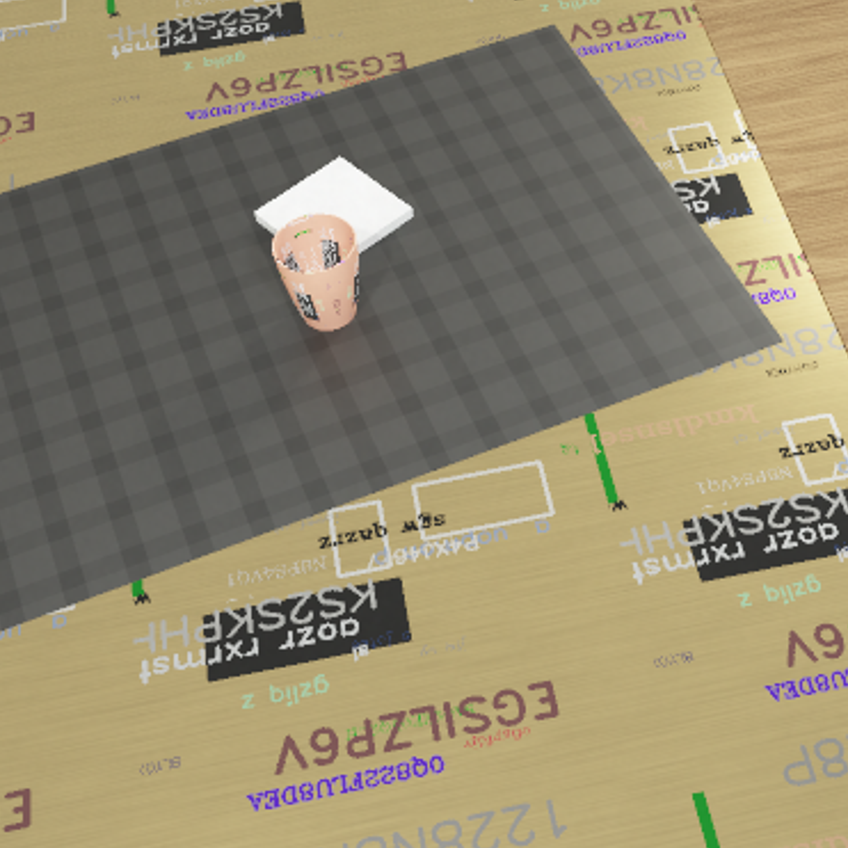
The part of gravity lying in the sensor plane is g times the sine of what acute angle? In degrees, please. 39
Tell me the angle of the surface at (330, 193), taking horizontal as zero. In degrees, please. 0
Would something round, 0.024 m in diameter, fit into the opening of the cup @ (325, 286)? Yes.
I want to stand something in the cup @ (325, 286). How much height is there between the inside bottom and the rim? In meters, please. 0.050
